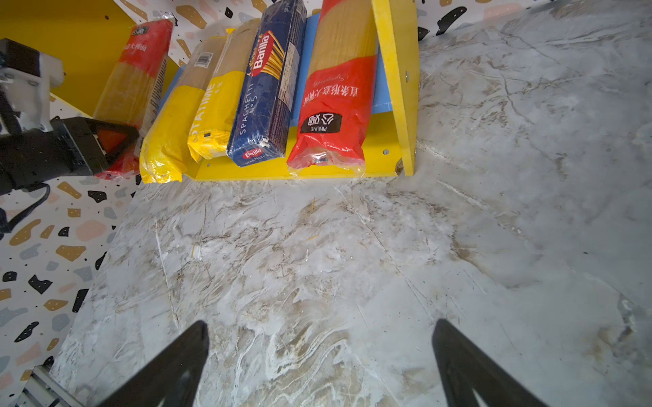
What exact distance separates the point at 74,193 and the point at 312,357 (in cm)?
75.9

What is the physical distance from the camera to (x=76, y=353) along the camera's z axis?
1.666ft

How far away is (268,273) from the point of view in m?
0.38

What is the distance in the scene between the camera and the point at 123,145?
1.168 ft

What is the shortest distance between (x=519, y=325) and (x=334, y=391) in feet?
0.71

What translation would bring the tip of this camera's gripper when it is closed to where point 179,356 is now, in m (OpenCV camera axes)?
(-0.046, -0.002, -0.019)

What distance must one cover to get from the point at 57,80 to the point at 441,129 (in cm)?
52.1

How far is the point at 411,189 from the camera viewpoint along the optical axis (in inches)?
13.30

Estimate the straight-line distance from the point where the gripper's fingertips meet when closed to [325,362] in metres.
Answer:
0.25

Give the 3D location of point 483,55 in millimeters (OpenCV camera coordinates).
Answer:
(267, -226, 375)

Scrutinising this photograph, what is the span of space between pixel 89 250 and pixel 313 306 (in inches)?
28.07

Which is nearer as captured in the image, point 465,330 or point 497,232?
point 465,330

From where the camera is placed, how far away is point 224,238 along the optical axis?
18.00 inches

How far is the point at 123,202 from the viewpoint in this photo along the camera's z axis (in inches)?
28.07

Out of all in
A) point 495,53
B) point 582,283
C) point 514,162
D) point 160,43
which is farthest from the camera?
point 160,43

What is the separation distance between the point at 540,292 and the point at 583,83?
265 millimetres

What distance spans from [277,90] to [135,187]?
2.410ft

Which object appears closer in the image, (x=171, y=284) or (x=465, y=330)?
(x=465, y=330)

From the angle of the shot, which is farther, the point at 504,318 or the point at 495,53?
the point at 495,53

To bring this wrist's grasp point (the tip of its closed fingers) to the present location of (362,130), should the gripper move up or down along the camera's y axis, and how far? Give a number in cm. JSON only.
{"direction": "up", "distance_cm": 11.2}

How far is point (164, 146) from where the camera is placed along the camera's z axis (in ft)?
1.05

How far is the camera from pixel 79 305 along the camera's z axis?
2.041 feet

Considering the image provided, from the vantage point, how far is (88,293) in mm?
580

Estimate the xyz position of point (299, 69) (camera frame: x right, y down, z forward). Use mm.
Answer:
(-30, -172, 318)

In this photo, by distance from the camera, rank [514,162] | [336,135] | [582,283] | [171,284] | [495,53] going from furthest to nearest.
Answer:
1. [171,284]
2. [495,53]
3. [514,162]
4. [582,283]
5. [336,135]

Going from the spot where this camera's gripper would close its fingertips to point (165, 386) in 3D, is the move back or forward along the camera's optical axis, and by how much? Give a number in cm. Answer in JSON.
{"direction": "back", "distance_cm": 2.5}

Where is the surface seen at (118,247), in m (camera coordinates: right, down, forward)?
(-0.537, 0.115, 0.604)
